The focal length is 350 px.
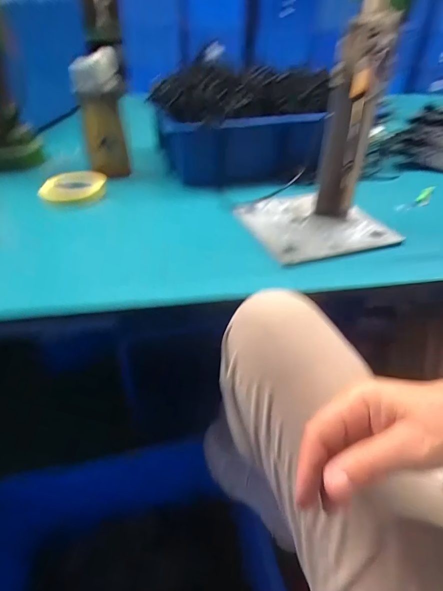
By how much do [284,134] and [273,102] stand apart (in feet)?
0.301

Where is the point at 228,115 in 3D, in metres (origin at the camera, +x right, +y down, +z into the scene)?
(0.013, -0.335, 0.656)

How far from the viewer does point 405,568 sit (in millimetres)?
280

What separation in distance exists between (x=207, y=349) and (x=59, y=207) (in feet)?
1.201

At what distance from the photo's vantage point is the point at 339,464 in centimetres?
23.5

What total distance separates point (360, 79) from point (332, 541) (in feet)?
1.654

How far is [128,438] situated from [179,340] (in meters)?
0.224

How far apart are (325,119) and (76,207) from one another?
0.493 m

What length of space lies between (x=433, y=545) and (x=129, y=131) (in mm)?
912

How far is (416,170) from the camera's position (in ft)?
2.452

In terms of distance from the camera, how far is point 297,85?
0.741 m

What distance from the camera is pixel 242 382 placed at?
0.351 meters

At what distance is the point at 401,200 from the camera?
63.5cm

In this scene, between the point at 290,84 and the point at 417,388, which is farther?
the point at 290,84

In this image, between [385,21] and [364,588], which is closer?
[364,588]

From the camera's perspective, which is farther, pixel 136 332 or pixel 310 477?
pixel 136 332

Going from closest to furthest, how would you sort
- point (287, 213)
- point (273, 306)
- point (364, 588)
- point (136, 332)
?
point (364, 588), point (273, 306), point (287, 213), point (136, 332)

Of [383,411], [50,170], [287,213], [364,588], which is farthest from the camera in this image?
[50,170]

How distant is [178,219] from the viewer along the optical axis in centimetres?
62.0

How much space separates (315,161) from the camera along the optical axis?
2.582 ft

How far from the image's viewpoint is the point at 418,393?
0.819 feet

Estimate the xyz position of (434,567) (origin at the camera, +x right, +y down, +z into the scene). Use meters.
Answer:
(0.167, 0.213, 0.276)

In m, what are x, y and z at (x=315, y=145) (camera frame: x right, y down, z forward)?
(0.199, -0.317, 0.746)
